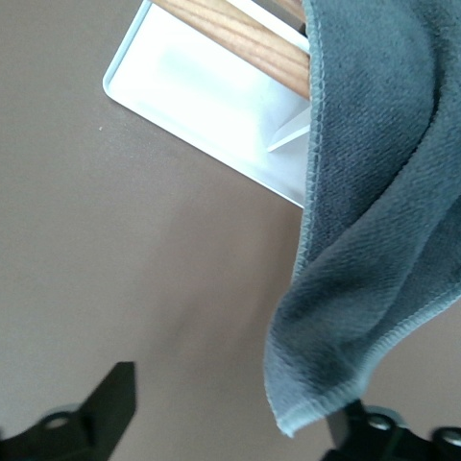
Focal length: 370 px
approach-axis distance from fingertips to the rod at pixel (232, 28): 34 mm
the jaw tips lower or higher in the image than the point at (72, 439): higher
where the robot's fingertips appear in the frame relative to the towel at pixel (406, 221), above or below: below
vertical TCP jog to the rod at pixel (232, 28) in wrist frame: 163 mm up
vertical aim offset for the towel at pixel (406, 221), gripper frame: 70 mm up
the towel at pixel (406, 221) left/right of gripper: right
